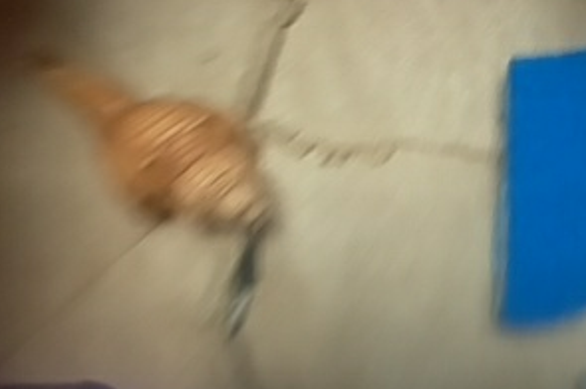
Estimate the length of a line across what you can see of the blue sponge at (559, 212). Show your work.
Real size ~ 7.1 cm
Endpoints: (553, 325), (568, 53)
Apparent size = sqrt((568 - 553)**2 + (325 - 53)**2) = 272 px
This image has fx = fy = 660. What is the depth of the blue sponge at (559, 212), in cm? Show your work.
Distance from the camera = focal length * real size / apparent size = 660 * 7.1 / 272 = 17.2 cm
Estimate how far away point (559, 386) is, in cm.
17.4
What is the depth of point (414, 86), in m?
0.181
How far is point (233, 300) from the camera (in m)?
0.178
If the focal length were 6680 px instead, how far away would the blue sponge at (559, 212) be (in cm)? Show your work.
Distance from the camera = focal length * real size / apparent size = 6680 * 7.1 / 272 = 174.4 cm
